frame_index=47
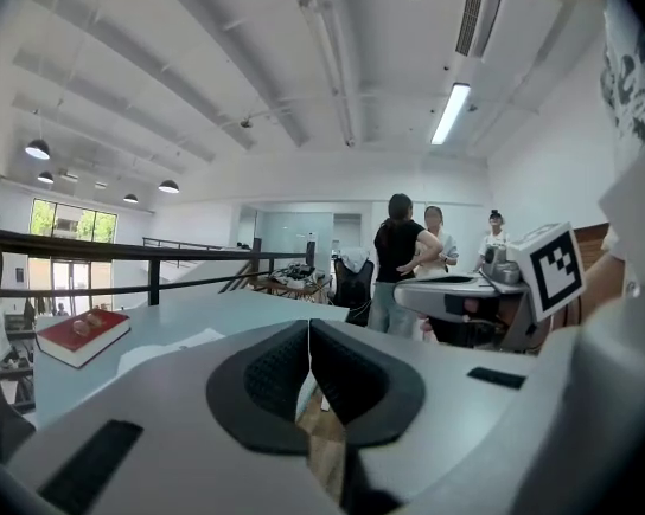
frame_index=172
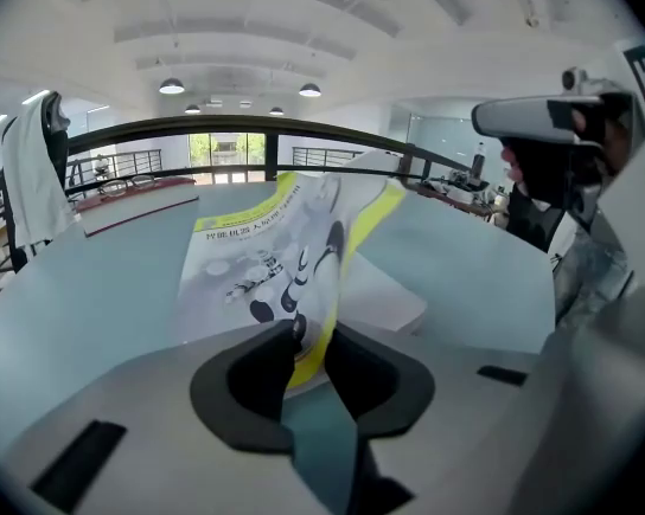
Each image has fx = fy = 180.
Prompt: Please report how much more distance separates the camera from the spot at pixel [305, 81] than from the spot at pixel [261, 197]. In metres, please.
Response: 3.70

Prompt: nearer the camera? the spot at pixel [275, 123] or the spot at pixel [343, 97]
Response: spot at pixel [275, 123]

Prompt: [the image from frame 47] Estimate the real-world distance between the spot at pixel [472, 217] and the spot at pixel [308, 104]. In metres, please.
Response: 3.84

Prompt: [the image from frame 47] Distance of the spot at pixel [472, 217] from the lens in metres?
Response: 2.98

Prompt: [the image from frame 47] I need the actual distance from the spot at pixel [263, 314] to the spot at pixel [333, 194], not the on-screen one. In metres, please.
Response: 3.36

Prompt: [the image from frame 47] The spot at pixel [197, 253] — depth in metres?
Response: 1.06

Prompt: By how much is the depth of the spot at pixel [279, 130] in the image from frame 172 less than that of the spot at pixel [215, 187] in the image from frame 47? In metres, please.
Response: 3.83

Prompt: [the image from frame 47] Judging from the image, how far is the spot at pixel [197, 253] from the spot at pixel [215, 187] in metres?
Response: 4.64

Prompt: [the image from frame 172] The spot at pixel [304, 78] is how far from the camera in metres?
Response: 4.00

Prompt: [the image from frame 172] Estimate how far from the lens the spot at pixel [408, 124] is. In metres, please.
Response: 4.05

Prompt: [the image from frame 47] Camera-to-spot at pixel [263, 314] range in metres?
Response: 0.84

